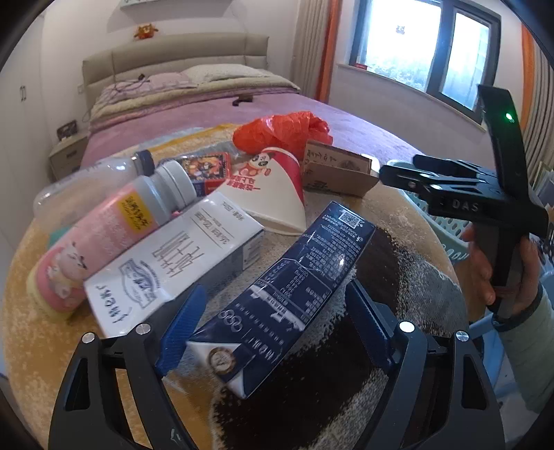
Straight-line distance, point (x=419, y=289) to point (x=285, y=392)? I need it in centimetres. -> 15.5 cm
What's the distance to point (x=285, y=392) from the camera position? I need it in centimetres. -> 10.9 cm
For this image, is the camera closer to point (x=419, y=289) or not, when compared with point (x=256, y=127)? Yes or no? -> yes
